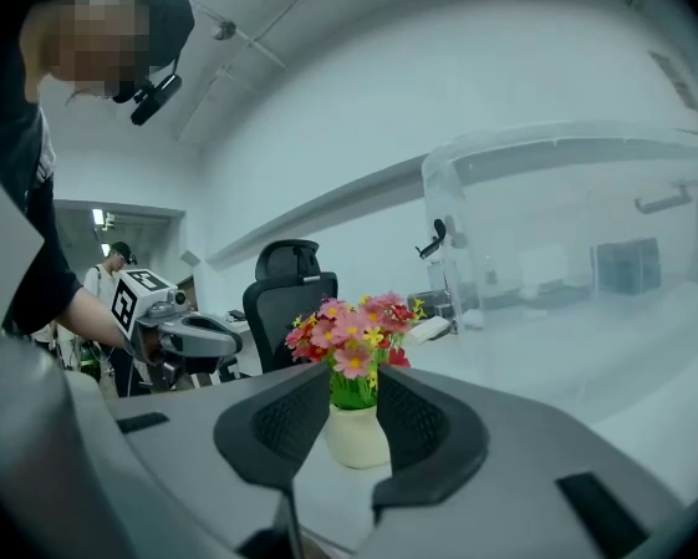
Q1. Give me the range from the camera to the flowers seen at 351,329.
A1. ~17.7 centimetres.

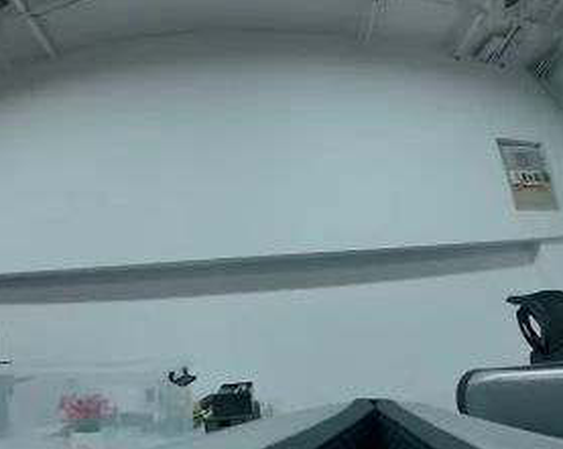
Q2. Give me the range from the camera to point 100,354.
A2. ~157.3 centimetres.

